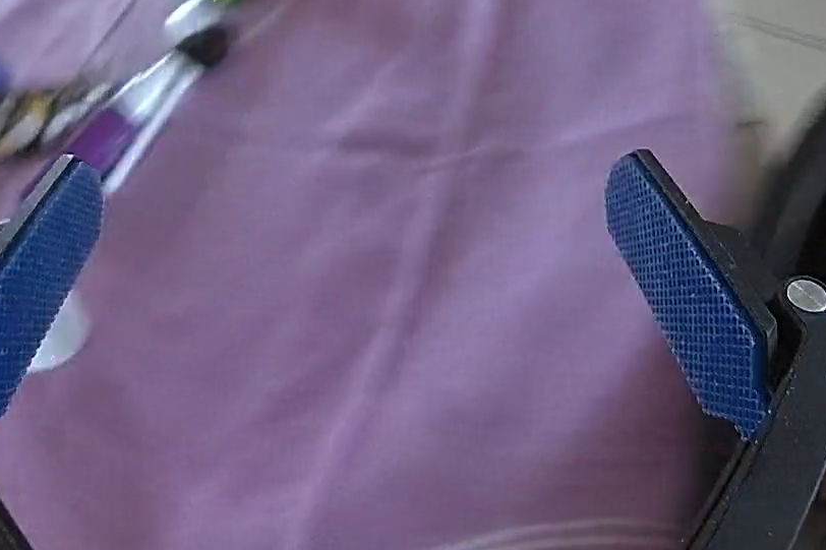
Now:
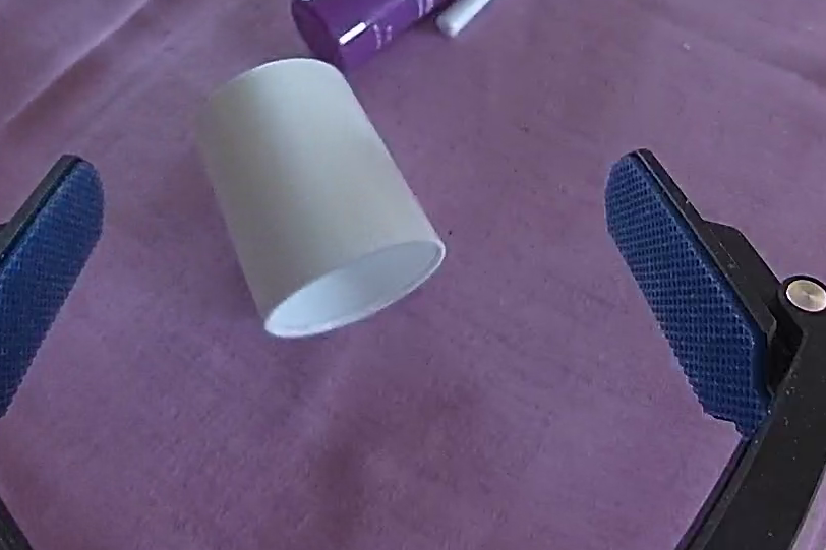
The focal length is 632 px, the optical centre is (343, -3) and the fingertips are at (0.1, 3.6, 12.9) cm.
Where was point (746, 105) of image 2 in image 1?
[287, 187]
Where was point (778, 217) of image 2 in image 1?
[296, 260]
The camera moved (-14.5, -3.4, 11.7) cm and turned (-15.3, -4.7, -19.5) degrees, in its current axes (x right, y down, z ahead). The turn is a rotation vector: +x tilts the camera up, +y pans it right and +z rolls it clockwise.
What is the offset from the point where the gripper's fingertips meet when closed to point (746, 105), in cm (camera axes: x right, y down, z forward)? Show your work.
In image 1: (287, 187)
Lens distortion: too large to triangulate
Depth ≈ 17.0 cm
Right of the camera ≈ 12.9 cm
Down from the camera ≈ 3.5 cm
From the fingertips = (right, down, depth) - fingertips = (12.9, 3.5, 17.0) - (0.1, 3.6, 12.9) = (12.8, -0.1, 4.1) cm
Between the fingers? no
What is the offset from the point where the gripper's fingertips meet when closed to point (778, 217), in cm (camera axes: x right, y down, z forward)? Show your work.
In image 1: (296, 260)
Lens distortion: too large to triangulate
Depth ≈ 14.2 cm
Right of the camera ≈ 12.6 cm
Down from the camera ≈ 6.3 cm
From the fingertips = (right, down, depth) - fingertips = (12.6, 6.3, 14.2) - (0.1, 3.6, 12.9) = (12.5, 2.7, 1.3) cm
Between the fingers? no
